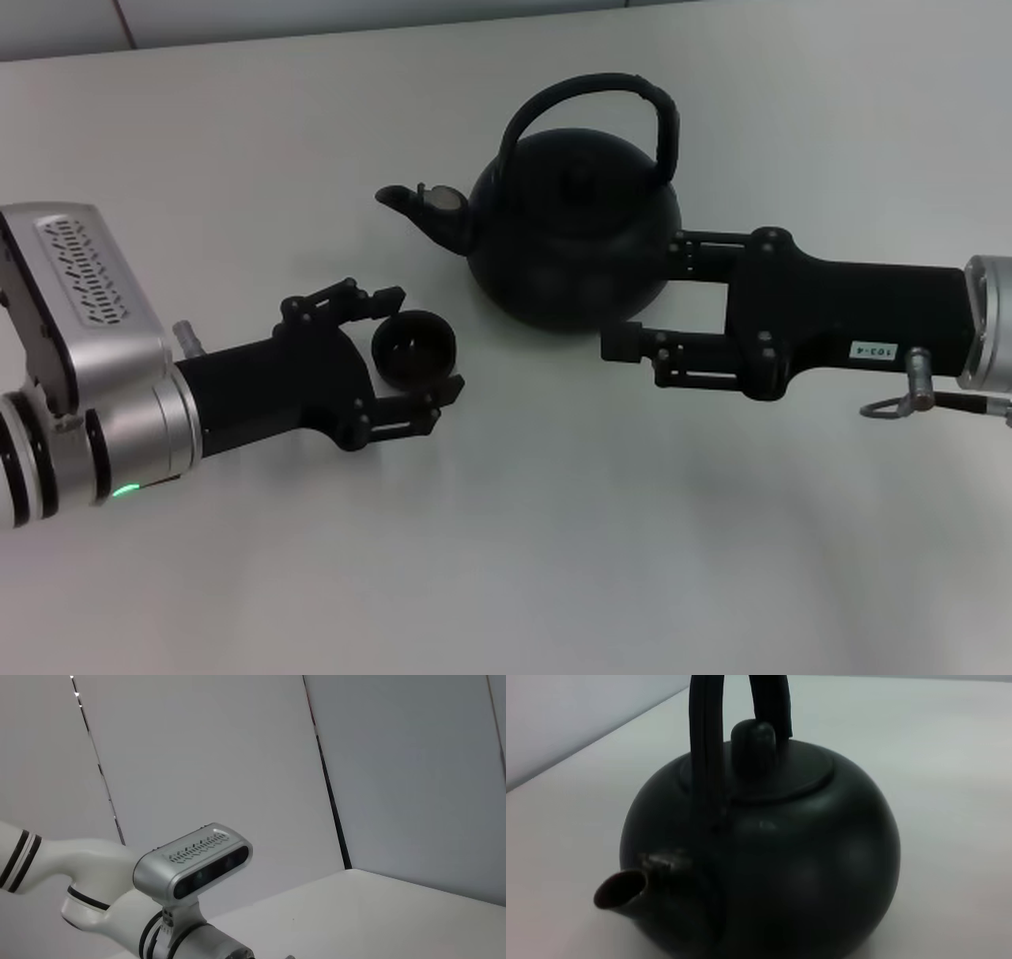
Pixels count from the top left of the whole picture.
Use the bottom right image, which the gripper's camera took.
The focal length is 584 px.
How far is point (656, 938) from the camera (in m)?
0.22
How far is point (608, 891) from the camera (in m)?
0.19
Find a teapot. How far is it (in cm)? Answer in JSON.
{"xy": [765, 886], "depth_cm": 23.0}
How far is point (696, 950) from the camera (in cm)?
23.1
